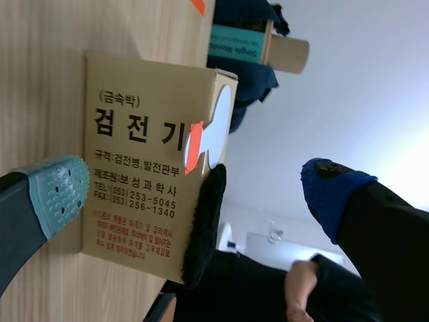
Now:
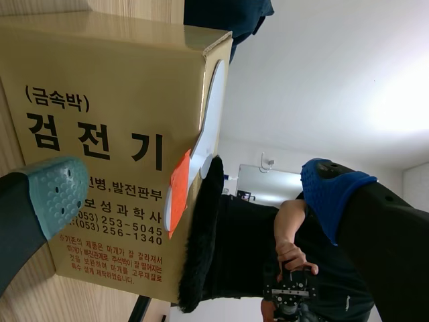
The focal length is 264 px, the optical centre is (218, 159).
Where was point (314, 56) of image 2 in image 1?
[318, 128]
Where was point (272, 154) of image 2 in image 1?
[281, 225]
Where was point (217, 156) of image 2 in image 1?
[222, 164]
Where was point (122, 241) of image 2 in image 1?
[142, 215]
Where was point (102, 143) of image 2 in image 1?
[143, 130]
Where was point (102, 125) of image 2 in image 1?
[145, 117]
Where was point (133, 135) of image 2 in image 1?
[165, 123]
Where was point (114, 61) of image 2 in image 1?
[161, 74]
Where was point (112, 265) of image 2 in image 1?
[130, 240]
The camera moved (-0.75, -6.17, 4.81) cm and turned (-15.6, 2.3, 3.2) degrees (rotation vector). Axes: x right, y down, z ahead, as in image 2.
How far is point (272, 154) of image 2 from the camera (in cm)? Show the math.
In image 1: (281, 225)
Lens distortion: small
With the camera's turn undone = (281, 225) rotated by (15.6, -2.3, -3.2) degrees = (270, 148)
Shift in y = 148 − 154 = -6 px, too small to triangulate
Depth by eye ≈ 254.8 cm
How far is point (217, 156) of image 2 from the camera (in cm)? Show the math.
In image 1: (222, 164)
Lens distortion: small
With the camera's turn undone = (222, 164) rotated by (15.6, -2.3, -3.2) degrees = (210, 91)
Shift in y = 91 − 156 = -65 px
Pixels from centre = 91 − 159 = -68 px
Depth = (focal length × move down − pixels from centre × move ahead) ÷ shift = (264 × (-6.17) − (-68) × 4.81) ÷ (-65) = (-1628.88 − (-327.08)) ÷ (-65) = -1301.8 ÷ (-65) = 20.0 cm
